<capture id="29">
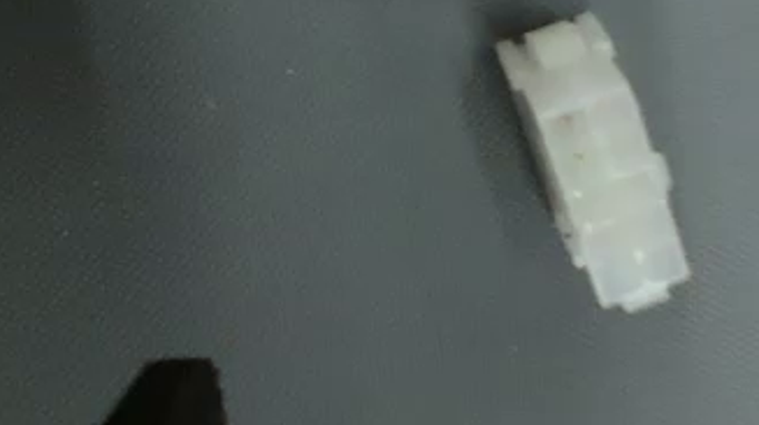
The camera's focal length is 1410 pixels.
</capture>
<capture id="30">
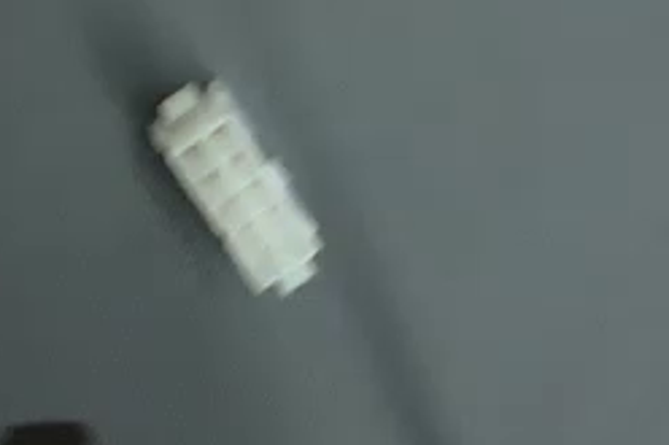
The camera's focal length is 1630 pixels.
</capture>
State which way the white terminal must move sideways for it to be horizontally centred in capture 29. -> left
